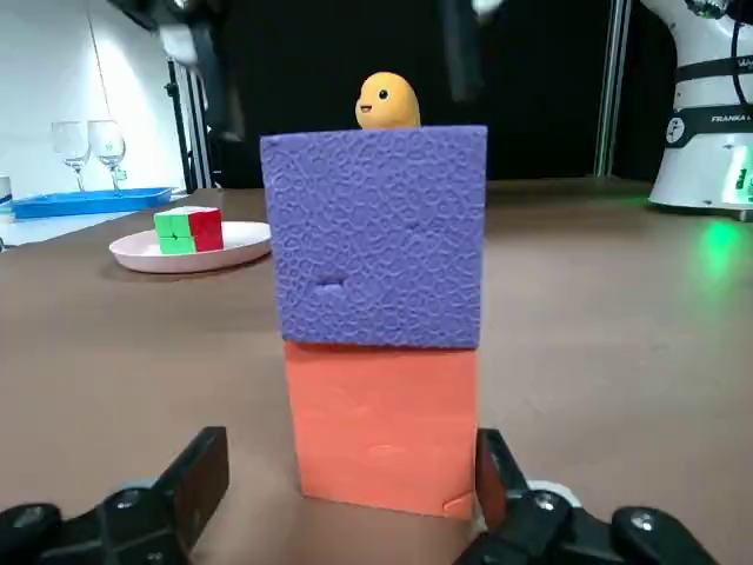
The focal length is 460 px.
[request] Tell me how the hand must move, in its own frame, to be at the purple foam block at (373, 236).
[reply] 0.7 centimetres to the right, 6.8 centimetres up, 2.1 centimetres back
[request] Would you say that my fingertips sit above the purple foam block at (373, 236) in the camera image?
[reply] no
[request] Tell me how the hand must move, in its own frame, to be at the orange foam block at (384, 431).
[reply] 1.0 centimetres to the right, 0.5 centimetres up, 0.6 centimetres back
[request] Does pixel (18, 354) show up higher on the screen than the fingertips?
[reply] yes
